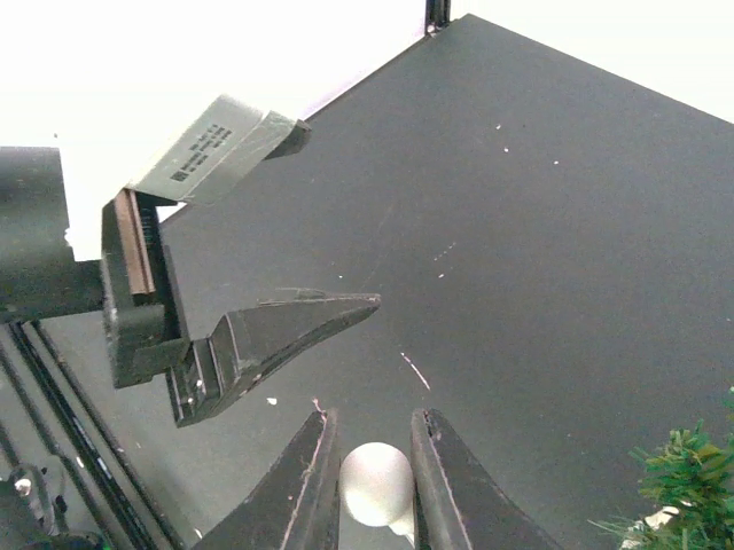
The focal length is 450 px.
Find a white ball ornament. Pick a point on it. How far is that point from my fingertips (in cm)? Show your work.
Where the fingertips would meet: at (375, 432), depth ≈ 9.6 cm
White ball ornament: at (377, 485), depth ≈ 8.8 cm
Ahead = object depth − fingertip depth = 8.8 − 9.6 = -0.8 cm
Right of the fingertips ≈ 0.0 cm
Down from the fingertips ≈ 0.8 cm
Total distance = √(ahead² + right² + down²) = √((-0.8)² + 0.0² + 0.8²) = 1.1 cm
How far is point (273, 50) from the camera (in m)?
0.561
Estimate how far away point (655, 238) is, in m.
0.454
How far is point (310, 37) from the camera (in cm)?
58.7
